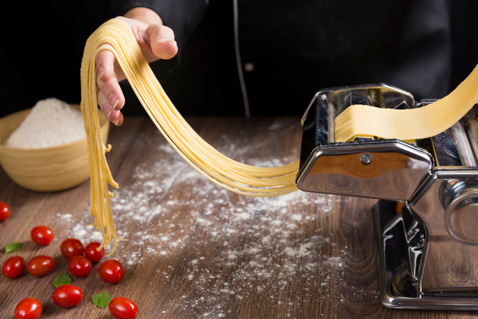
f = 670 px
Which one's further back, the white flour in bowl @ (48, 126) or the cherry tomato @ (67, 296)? white flour in bowl
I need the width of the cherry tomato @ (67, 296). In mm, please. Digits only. 24
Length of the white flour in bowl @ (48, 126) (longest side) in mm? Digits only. 108
